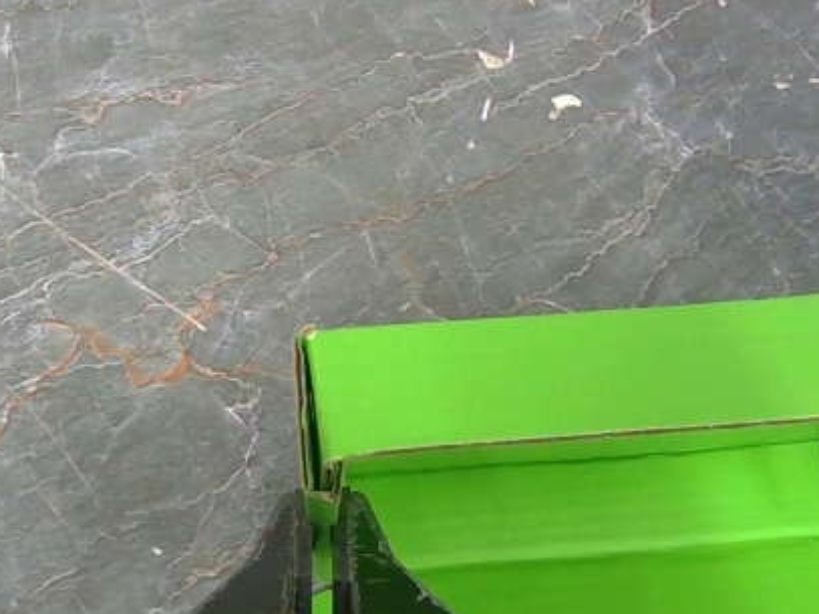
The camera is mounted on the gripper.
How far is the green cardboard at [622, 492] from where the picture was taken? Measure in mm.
I'd estimate 182 mm.

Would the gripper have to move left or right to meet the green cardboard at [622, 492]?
Right!

